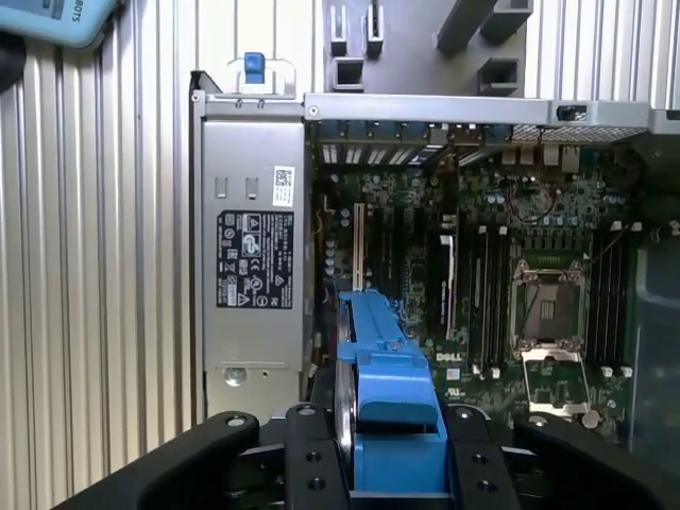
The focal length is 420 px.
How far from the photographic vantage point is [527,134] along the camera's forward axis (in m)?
0.317

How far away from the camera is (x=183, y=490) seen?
0.293ft

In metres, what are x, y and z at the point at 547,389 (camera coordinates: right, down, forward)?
(0.214, 0.134, 0.431)

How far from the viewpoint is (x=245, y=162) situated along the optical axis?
0.268m

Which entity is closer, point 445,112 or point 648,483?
point 648,483

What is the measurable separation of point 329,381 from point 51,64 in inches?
18.52

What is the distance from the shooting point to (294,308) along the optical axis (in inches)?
10.87

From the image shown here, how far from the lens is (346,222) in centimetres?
40.7

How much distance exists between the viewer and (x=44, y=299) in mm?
436

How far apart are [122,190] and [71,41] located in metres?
0.144

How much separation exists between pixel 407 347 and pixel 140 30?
450mm

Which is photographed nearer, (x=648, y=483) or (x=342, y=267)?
(x=648, y=483)

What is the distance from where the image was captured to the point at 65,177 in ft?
1.407

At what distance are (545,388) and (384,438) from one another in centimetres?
39.5

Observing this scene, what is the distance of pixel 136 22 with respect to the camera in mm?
421

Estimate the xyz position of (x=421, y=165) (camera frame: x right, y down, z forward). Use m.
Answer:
(0.078, -0.092, 0.405)

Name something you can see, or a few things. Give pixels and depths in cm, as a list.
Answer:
- disk [388, 388]: 10.6 cm

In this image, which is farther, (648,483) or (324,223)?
(324,223)
